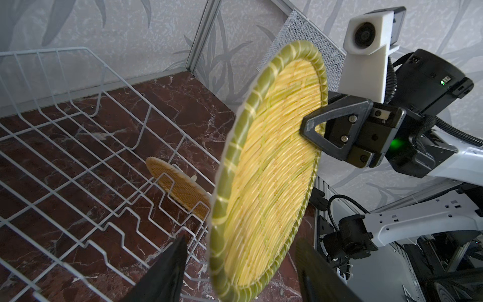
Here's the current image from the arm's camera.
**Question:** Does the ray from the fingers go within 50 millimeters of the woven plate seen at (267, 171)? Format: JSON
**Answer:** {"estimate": true}

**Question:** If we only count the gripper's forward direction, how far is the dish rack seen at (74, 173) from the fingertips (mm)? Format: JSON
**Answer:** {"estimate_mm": 189}

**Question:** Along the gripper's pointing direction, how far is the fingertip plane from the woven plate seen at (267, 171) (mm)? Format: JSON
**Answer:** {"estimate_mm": 43}

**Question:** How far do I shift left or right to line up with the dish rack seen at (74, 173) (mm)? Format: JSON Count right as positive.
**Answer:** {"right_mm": -295}

